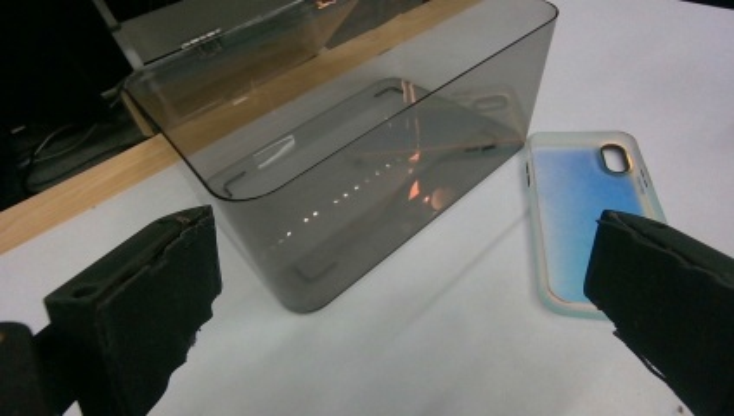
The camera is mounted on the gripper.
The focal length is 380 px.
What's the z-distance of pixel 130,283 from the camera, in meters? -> 0.060 m
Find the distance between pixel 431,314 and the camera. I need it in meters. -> 0.209 m
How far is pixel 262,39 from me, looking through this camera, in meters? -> 0.287 m
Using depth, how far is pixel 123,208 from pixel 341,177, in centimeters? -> 22.7 cm
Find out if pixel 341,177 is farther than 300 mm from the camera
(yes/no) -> no
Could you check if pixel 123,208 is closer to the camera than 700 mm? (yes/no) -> yes
